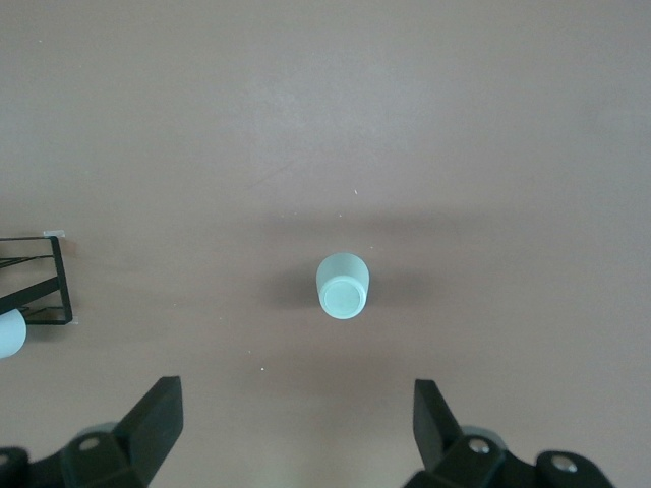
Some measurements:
Estimate how far the pale mint-green handleless tumbler sits to the left or right of the gripper tips. Use a full sentence.
Answer:
The lateral move that lines the hand up with the pale mint-green handleless tumbler is 3.1 cm right.
how far ahead of the gripper tips is the pale mint-green handleless tumbler along its axis
Use a full sentence.
Answer:
The forward offset of the pale mint-green handleless tumbler from the gripper's fingertips along the approach axis is 31.7 cm.
